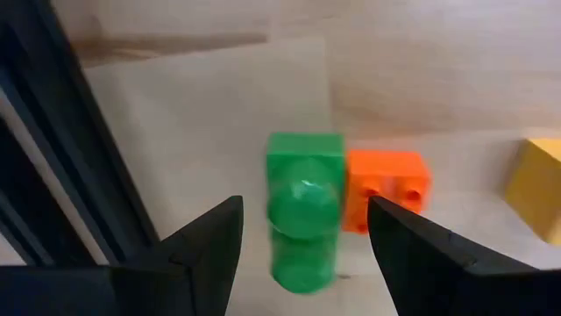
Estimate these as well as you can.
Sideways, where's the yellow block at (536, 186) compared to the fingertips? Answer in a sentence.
Seen from the wrist camera, the yellow block at (536, 186) is offset from the fingertips by 9.2 cm to the right.
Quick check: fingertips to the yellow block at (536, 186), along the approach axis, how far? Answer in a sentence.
Moving straight along its axis, the tool tip reaches the level of the yellow block at (536, 186) after 0.6 cm.
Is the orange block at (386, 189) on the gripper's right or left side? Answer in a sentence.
From the hand's current position, the orange block at (386, 189) is to the right.
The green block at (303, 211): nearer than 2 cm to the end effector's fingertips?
Yep.
